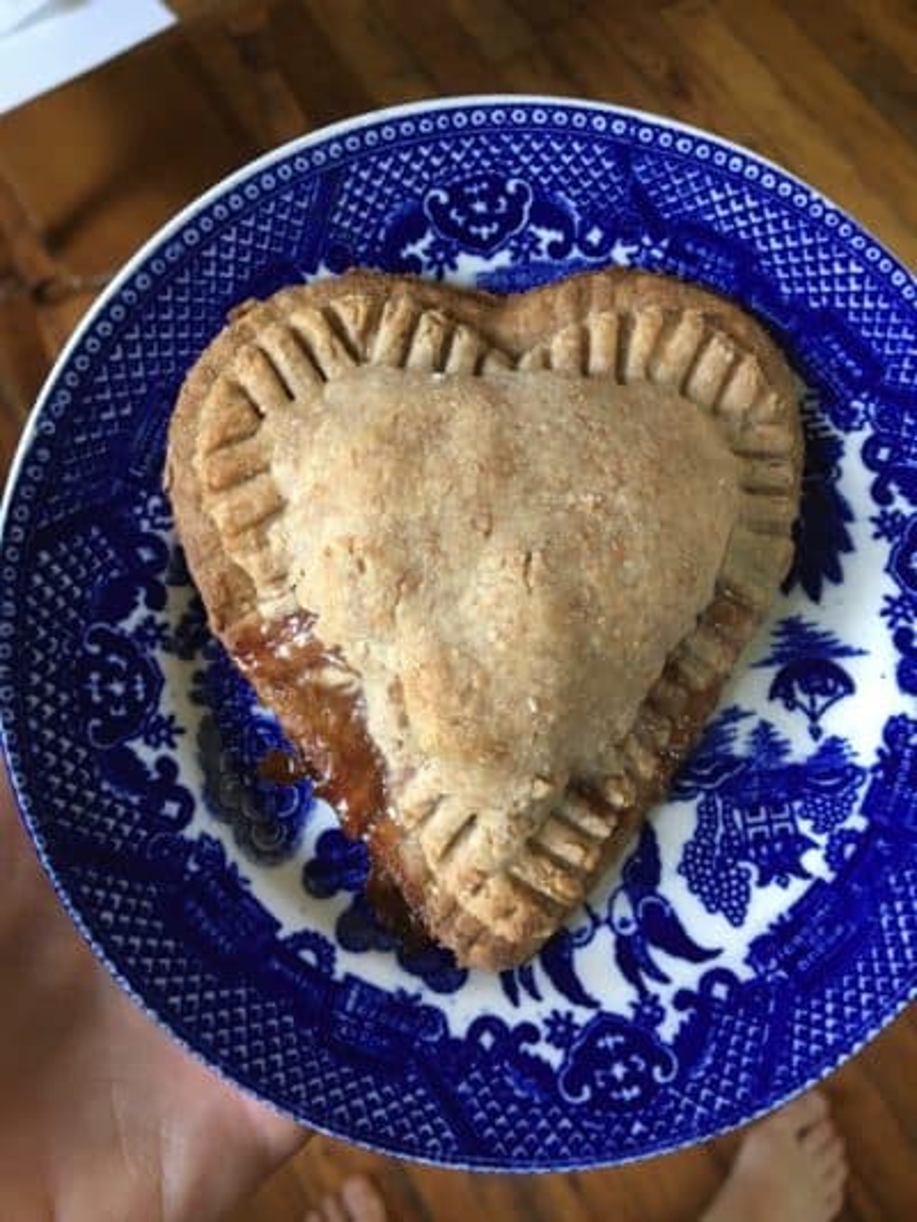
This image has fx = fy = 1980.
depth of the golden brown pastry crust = 324 mm
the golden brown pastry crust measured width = 105 mm
